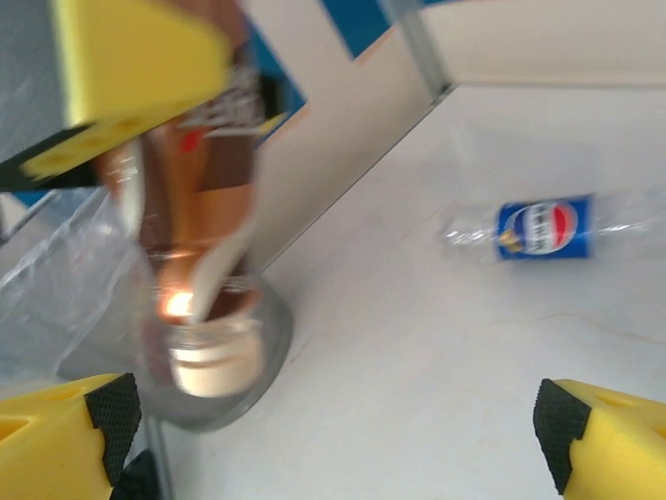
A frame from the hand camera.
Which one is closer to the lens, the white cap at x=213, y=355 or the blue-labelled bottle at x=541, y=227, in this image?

white cap

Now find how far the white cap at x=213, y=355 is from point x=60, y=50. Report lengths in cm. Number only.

10.2

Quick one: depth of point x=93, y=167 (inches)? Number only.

6.2

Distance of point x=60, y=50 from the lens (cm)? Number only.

9.0

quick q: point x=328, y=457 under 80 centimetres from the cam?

yes

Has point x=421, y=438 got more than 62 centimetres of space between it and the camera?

no

